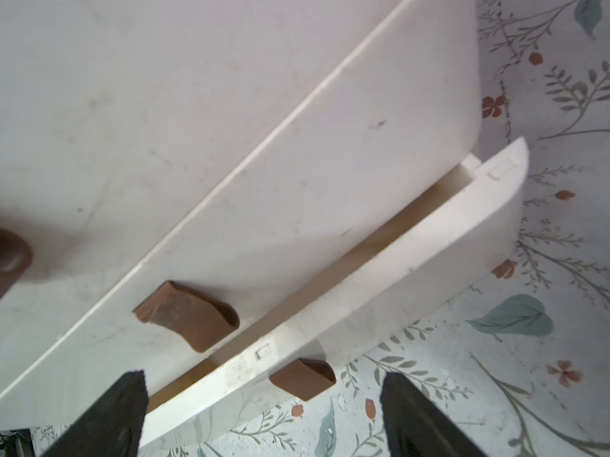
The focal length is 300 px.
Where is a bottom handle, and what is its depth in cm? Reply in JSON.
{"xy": [301, 379], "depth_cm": 15.4}
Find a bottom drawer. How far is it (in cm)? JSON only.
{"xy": [372, 278], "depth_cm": 12.5}
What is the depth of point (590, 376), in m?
0.132
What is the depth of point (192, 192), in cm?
8.2
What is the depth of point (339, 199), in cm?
10.7
